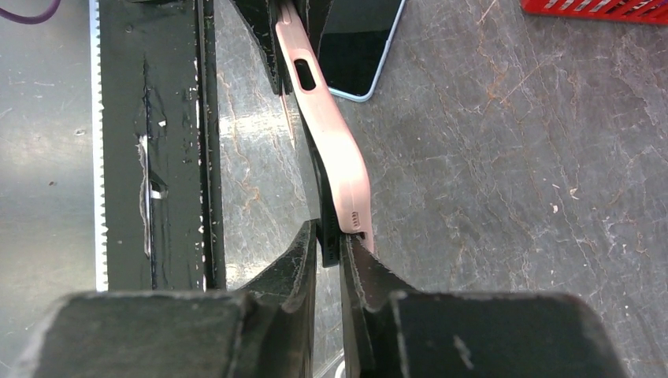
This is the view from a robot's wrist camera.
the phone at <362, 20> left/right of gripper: right
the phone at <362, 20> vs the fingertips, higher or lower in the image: higher
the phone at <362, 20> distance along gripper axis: 28.9 cm
